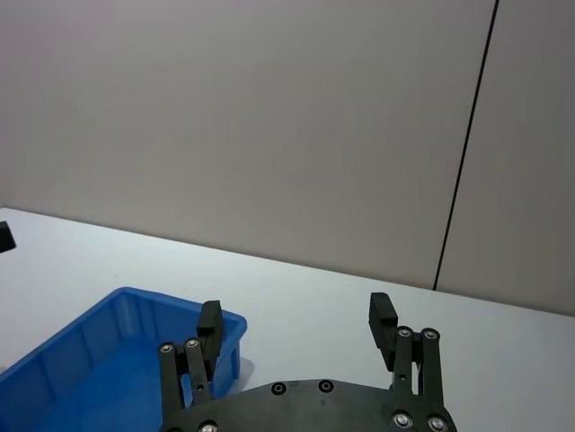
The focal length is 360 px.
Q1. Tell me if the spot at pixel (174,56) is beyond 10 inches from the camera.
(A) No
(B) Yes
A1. B

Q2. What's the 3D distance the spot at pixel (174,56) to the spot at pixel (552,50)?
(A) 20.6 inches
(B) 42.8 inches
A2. A

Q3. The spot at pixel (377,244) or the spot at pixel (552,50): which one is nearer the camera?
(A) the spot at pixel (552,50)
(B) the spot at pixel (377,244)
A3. A

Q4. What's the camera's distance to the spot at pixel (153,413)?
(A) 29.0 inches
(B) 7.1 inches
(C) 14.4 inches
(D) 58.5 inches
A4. C

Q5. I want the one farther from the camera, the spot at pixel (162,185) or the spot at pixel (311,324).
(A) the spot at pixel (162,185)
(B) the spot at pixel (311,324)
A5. A

